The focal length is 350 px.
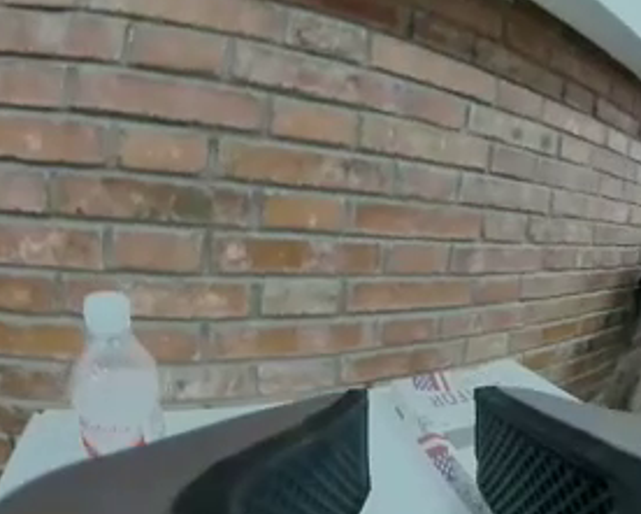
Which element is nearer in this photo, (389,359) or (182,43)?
(182,43)

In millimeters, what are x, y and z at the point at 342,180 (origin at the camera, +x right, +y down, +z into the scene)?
(28, -104, 472)

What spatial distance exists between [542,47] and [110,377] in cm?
77.9

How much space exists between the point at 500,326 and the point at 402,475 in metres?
0.372

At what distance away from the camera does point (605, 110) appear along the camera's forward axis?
0.583 meters

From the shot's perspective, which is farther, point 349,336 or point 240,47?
point 349,336

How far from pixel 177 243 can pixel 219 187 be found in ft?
0.277

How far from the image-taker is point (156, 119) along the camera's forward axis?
396 millimetres

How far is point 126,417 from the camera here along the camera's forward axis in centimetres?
24.2

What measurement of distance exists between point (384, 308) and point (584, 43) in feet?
2.294

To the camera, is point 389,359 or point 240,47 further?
point 389,359

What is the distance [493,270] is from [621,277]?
20.55 inches

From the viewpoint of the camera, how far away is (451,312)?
578mm

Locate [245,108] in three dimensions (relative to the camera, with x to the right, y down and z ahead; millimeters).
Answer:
(-98, -179, 418)

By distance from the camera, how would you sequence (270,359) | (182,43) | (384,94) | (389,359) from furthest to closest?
(389,359) > (270,359) > (384,94) > (182,43)

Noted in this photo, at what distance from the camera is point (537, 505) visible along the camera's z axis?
0.063 metres

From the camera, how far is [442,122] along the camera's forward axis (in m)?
0.489

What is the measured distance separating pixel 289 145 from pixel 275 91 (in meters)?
0.070

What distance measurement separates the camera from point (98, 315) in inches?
9.35

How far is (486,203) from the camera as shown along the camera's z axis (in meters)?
0.547

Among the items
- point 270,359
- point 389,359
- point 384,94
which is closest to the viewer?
point 384,94

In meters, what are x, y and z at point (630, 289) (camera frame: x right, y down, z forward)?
(0.884, 0.119, 0.765)

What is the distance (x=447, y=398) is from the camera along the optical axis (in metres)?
0.472
